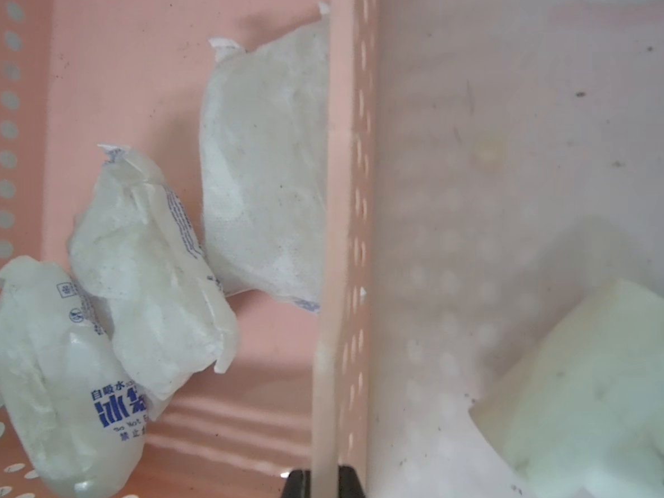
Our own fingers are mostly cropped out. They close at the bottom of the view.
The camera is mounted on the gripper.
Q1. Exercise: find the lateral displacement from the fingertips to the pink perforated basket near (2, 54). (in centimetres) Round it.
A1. 17 centimetres left

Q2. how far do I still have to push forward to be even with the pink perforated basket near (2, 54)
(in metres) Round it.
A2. 0.16 metres

